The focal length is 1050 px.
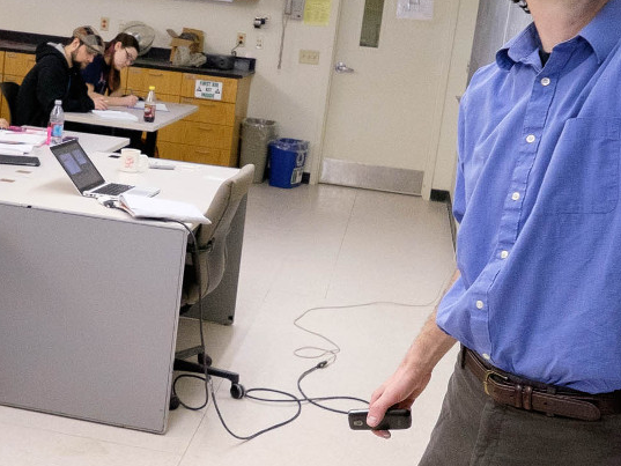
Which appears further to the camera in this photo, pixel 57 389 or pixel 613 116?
pixel 57 389

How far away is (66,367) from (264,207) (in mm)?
4529

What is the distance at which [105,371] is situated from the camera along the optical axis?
12.5 ft

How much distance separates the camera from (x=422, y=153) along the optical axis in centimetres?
970

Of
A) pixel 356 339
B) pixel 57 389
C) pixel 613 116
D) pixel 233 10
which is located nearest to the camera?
pixel 613 116

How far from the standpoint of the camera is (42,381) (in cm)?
384

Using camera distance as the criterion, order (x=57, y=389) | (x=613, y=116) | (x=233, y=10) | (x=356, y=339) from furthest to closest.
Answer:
1. (x=233, y=10)
2. (x=356, y=339)
3. (x=57, y=389)
4. (x=613, y=116)

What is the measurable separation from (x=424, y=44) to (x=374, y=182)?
4.31 ft

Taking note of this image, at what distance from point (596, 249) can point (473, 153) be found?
13.4 inches

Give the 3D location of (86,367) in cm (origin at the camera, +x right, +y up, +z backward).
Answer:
(-82, -49, -381)

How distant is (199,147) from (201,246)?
16.1ft

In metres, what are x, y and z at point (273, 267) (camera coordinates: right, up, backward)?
(-0.24, -0.21, -6.46)

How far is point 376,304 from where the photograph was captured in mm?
5996

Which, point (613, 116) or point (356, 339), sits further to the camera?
point (356, 339)

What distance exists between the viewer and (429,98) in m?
9.57

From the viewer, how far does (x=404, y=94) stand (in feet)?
31.4

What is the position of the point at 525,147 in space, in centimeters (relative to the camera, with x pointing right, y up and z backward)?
(28, 12, -148)

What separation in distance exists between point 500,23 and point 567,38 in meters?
5.07

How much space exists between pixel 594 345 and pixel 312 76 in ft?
27.0

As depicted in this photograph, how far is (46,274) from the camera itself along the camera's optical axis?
3759 mm

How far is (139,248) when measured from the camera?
371cm

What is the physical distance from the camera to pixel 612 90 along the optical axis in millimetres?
1355

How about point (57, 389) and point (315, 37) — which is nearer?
point (57, 389)
